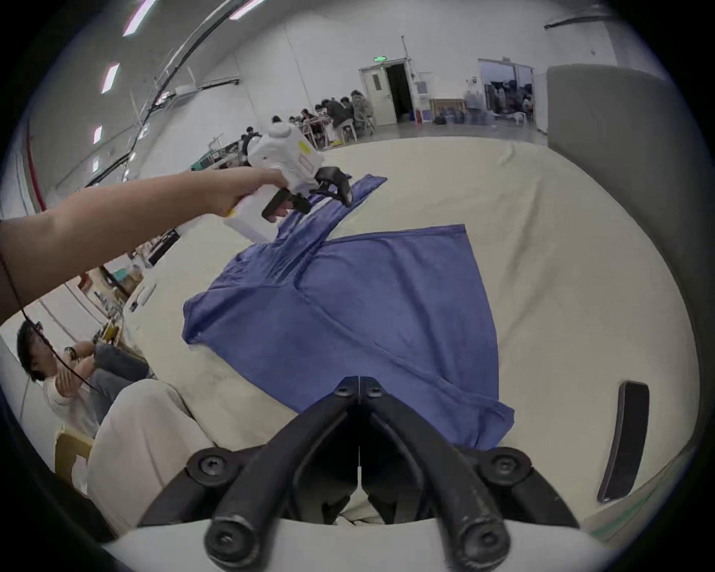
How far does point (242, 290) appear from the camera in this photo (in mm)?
344

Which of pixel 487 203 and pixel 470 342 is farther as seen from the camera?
pixel 487 203

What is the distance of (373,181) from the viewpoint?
581 mm

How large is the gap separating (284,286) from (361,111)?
5349 millimetres

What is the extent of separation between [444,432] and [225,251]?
65.5 cm

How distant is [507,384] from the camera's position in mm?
168

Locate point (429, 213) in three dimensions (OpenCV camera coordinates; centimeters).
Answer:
(14.6, -14.7, 40.0)

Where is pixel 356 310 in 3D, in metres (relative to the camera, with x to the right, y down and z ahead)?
(-0.001, 0.033, 0.280)

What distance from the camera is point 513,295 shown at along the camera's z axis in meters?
0.232

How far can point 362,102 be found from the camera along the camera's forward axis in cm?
377.1

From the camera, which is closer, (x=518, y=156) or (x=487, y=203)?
(x=487, y=203)

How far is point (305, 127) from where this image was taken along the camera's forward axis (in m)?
4.153

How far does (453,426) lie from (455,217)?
1.176ft

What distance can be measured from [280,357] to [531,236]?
452 mm

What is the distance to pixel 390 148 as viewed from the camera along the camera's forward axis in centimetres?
87.6

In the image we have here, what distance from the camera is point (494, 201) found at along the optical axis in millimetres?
384

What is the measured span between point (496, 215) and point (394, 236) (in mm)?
216

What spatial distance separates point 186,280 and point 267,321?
454mm

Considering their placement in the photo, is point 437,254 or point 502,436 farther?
point 437,254

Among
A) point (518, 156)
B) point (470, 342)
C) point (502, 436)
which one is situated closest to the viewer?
point (502, 436)

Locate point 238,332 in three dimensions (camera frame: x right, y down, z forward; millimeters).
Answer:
(-190, 74, 298)

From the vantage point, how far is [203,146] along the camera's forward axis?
281.01 inches

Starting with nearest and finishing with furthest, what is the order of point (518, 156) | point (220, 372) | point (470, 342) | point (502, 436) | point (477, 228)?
point (502, 436), point (470, 342), point (220, 372), point (477, 228), point (518, 156)
